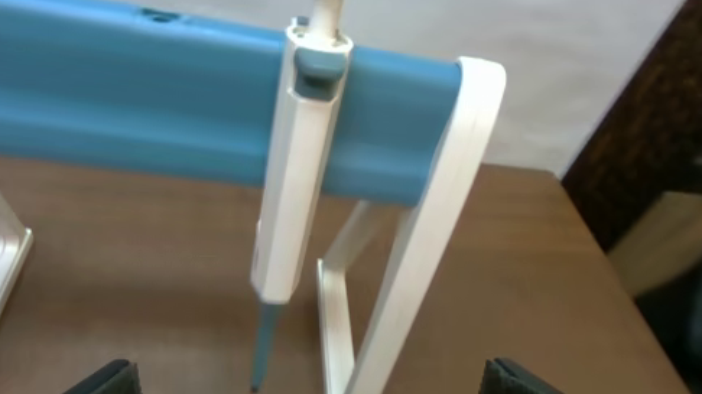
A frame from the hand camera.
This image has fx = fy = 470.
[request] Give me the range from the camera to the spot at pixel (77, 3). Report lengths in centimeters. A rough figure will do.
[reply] Somewhere near 17 cm.
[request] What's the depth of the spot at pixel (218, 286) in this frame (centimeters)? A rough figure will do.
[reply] 42 cm or so.
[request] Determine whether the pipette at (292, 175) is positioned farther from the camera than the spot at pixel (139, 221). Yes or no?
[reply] No
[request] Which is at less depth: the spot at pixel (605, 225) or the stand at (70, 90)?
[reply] The stand at (70, 90) is nearer the lens.
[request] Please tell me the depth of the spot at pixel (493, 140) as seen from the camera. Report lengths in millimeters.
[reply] About 643 mm.
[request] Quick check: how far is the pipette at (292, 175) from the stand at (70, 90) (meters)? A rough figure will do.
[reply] Somewhere around 0.10 m.
